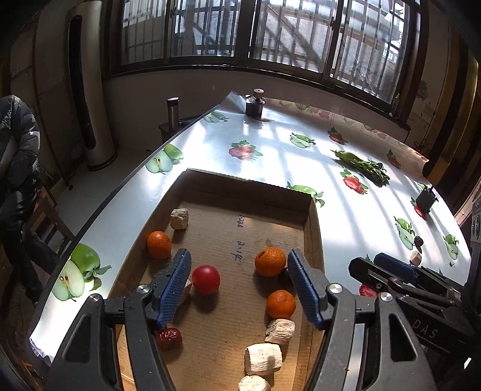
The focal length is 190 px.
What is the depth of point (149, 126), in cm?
143.2
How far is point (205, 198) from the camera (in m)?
0.282
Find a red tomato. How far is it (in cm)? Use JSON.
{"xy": [206, 277], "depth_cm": 17.1}
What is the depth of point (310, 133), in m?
0.536
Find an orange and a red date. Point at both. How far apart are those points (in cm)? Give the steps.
Orange: pixel (269, 262), depth ≈ 18.8 cm
Red date: pixel (169, 338), depth ≈ 12.9 cm
Gap in the image plane ≈ 11.6 cm
Depth gap = 18.8 − 12.9 = 5.9 cm
Straight-line distance = √(gap in the image plane² + depth gap²) = √(11.6² + 5.9²) = 13.0 cm
